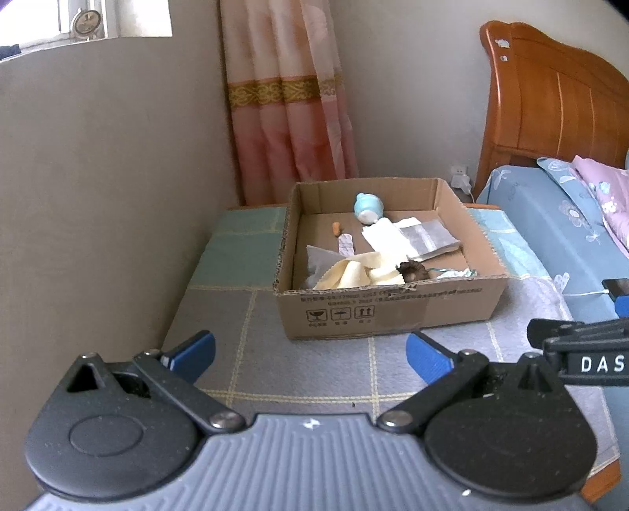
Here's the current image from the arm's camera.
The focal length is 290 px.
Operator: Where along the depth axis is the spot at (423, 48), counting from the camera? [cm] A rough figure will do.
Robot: I'd say 84 centimeters.
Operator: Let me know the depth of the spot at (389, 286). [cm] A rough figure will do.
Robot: It's about 27 centimeters away.
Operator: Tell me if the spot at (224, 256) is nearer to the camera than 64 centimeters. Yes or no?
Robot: Yes.
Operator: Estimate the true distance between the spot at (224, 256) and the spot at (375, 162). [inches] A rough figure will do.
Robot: ~36 inches
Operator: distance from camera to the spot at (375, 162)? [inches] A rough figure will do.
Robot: It's about 46 inches away.
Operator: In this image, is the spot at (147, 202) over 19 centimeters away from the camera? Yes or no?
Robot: Yes.
